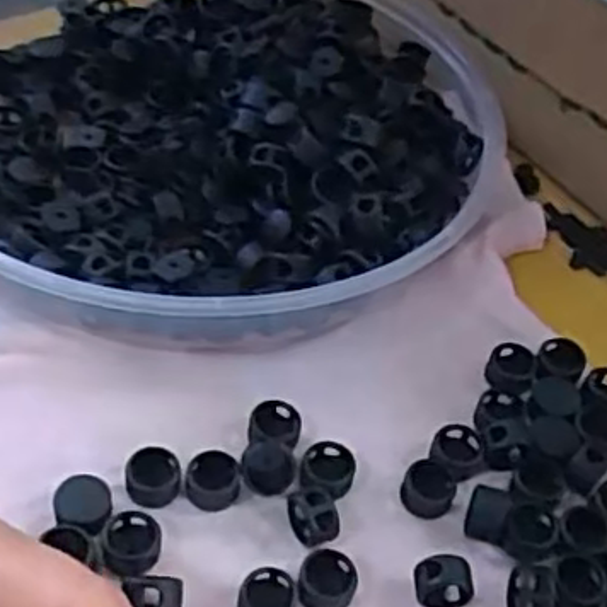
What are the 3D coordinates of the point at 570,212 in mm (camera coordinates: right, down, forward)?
(112, -38, 419)

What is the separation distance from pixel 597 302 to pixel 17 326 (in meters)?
0.221

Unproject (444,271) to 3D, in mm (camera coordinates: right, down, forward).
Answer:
(54, -12, 378)

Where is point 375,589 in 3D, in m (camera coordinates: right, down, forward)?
(0.022, 0.086, 0.295)

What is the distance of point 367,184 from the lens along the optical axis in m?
0.354

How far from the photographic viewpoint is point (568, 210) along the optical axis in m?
0.419

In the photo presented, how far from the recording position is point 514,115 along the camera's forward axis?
0.423 metres

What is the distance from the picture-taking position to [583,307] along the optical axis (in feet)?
1.273

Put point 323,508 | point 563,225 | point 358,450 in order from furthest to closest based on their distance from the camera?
point 563,225 > point 358,450 > point 323,508

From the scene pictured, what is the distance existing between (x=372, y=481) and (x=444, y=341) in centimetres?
6.6

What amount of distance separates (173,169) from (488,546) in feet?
0.602

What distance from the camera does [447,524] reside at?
0.315 metres

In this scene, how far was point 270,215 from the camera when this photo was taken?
35.9 cm

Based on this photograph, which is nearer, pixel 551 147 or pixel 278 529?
pixel 278 529

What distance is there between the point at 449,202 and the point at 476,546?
0.416 feet

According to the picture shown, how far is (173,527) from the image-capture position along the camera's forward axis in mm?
303

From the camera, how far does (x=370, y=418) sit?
33.6 centimetres

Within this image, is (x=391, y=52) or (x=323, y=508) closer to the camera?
(x=323, y=508)

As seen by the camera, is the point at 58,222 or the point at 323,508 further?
the point at 58,222

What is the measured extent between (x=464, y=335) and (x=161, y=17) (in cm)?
19.5

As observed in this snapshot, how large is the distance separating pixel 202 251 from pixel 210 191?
0.025 metres

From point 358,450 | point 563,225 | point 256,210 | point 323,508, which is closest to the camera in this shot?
point 323,508

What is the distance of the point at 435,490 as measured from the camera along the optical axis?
0.310 meters
